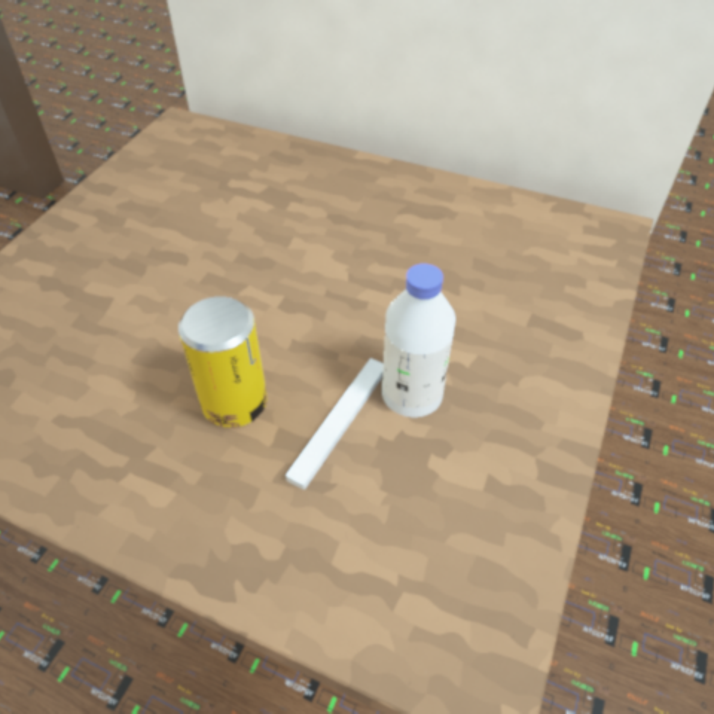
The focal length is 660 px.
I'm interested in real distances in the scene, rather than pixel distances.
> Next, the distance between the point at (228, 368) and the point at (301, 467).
11.5 centimeters.
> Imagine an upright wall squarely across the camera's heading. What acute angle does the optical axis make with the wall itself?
41°.
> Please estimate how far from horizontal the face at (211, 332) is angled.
0°.
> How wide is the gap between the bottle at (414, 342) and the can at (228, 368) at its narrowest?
11.7 centimeters.
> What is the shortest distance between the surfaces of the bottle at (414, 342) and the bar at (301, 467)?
0.5 centimeters.
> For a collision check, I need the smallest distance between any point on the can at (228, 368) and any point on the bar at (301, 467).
6.1 centimeters.
